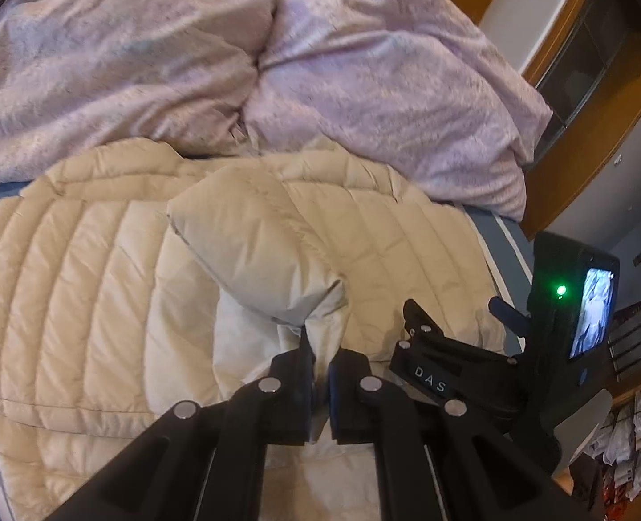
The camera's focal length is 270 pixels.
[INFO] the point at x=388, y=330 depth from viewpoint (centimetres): 21.0
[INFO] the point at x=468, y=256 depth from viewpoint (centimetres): 28.1
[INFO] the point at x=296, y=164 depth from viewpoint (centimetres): 29.1
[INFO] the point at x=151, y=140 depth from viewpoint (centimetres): 24.1
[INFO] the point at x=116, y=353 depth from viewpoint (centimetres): 13.8
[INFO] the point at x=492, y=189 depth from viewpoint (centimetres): 40.0
